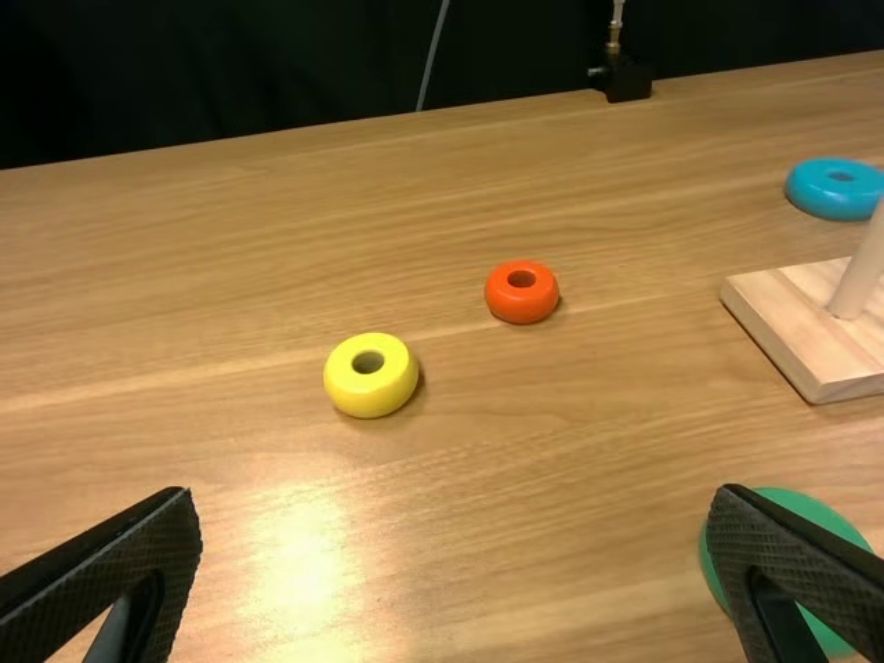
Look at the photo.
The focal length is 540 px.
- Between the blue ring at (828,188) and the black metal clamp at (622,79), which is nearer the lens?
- the blue ring
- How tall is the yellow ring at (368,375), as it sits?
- ~20mm
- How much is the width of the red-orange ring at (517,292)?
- ~42mm
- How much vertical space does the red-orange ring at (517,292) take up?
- ~20mm
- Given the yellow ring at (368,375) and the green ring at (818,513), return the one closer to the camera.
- the green ring
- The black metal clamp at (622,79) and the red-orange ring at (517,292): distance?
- ~361mm
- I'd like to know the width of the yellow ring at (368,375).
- ~46mm
